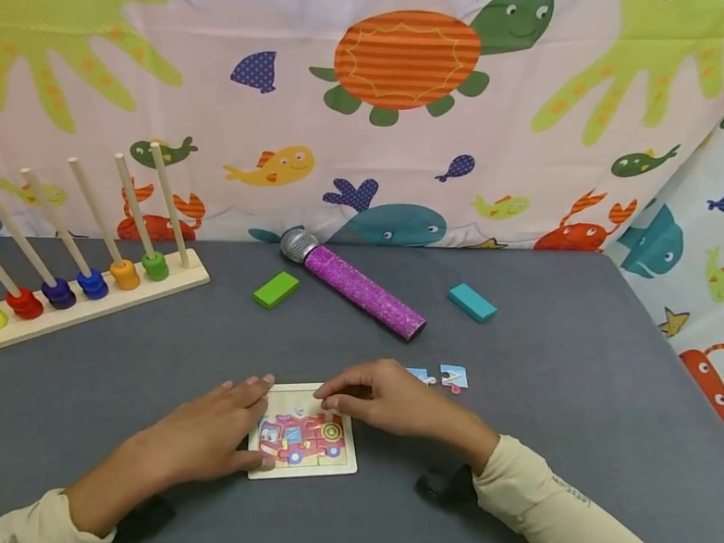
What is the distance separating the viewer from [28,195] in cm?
57.4

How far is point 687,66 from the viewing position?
0.539 meters

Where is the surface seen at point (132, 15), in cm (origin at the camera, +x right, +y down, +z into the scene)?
(-22.4, -27.7, 42.4)

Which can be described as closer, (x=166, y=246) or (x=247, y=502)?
(x=247, y=502)

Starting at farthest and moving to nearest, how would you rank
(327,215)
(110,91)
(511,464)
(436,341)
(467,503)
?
1. (327,215)
2. (436,341)
3. (110,91)
4. (467,503)
5. (511,464)

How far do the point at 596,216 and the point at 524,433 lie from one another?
0.385 meters

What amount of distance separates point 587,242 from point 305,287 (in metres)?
0.459

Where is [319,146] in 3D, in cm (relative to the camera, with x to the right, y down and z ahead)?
(-5.4, -17.2, 55.8)

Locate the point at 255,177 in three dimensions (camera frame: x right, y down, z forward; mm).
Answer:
(-140, -136, 580)

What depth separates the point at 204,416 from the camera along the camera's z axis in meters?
0.390

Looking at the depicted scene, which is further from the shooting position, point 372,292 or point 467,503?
point 372,292

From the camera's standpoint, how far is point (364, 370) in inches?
17.13

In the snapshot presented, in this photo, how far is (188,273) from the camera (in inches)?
23.54

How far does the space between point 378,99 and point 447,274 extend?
29.6cm

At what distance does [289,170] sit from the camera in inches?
22.75

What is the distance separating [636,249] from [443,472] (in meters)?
0.586

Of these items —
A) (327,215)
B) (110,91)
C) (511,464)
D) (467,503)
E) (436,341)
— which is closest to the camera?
(511,464)

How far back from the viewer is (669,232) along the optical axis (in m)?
0.726

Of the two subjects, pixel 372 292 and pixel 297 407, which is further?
pixel 372 292

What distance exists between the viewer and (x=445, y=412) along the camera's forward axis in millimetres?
400

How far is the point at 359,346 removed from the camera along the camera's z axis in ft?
1.815

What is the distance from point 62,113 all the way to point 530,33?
19.98 inches

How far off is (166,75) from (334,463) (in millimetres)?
485
